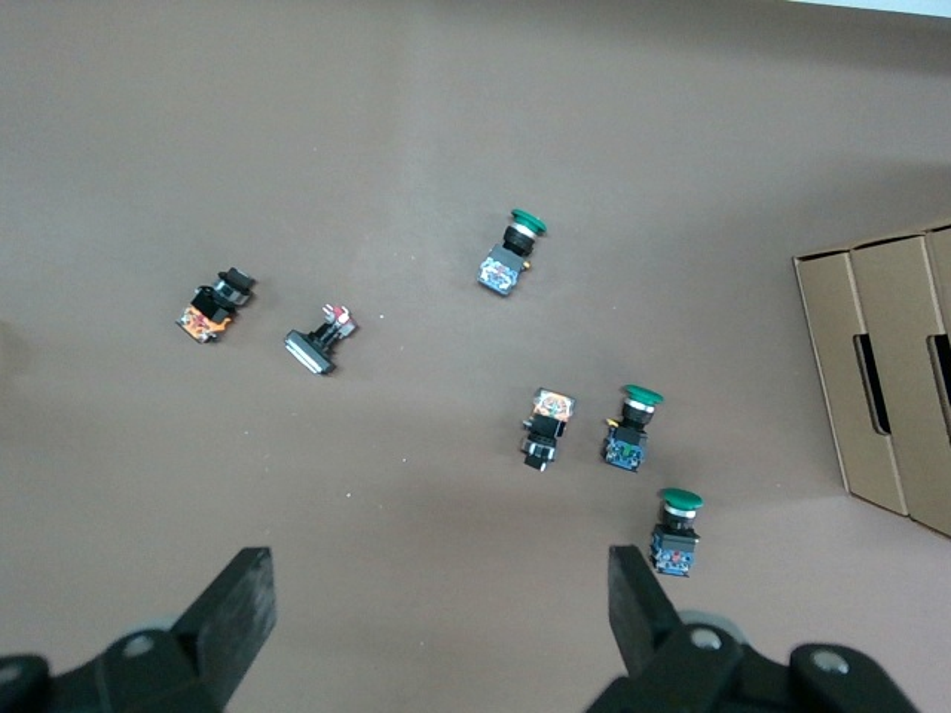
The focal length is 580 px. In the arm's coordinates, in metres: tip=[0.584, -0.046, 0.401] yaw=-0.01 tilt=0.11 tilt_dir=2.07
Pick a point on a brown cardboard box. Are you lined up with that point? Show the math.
Brown cardboard box: at (877, 296)
Going straight down, the gripper lands at: (487, 411)
Gap right in the picture ≈ 0.313 m
Gap up in the picture ≈ 0.101 m
Picture right, in the arm's axes = (cos(yaw), sin(yaw)) = (cos(-0.01), sin(-0.01)) = (1.000, -0.010)
Picture up, in the arm's axes = (-sin(yaw), cos(yaw)) = (0.010, 1.000)
Move = gap right × picture right + gap up × picture up = 0.313 × (1.000, -0.010) + 0.101 × (0.010, 1.000) = (0.314, 0.098) m
Goal = tip + move = (0.584, -0.046) + (0.314, 0.098) = (0.898, 0.052) m
Distance to move = √(0.314² + 0.098²) = 0.329 m
Lined up (within 0.02 m)? 0.329 ≥ 0.02, so no
